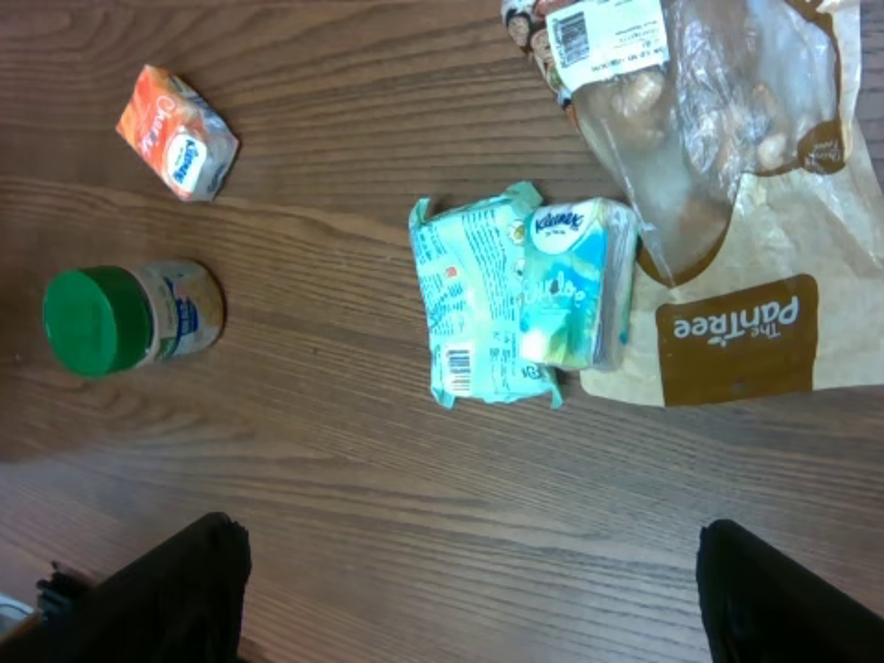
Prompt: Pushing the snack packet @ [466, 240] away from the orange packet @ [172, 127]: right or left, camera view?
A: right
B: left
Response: A

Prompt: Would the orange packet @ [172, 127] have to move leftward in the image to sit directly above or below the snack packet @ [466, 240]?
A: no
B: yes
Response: A

